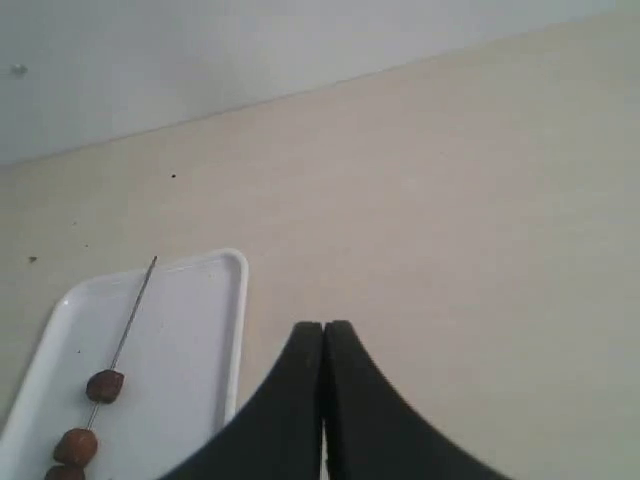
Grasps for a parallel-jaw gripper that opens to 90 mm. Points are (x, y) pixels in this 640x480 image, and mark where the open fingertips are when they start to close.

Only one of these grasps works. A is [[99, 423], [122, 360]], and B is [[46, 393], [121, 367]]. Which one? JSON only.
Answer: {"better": "A", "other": "slips"}

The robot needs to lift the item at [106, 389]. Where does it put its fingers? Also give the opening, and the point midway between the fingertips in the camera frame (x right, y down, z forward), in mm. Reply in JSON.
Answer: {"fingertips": [[88, 418], [133, 364]], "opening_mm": 48, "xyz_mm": [-159, 131, 383]}

